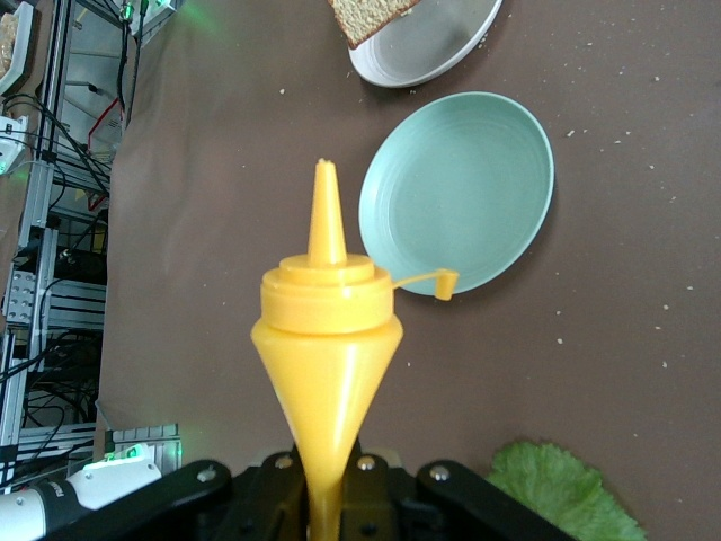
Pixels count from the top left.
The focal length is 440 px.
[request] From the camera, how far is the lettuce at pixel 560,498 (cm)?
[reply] 32.2 centimetres
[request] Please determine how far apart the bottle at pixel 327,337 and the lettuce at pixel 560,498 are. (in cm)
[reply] 30.4 centimetres
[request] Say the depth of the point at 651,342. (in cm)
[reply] 31.3 centimetres
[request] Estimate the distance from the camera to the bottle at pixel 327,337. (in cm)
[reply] 11.1 centimetres
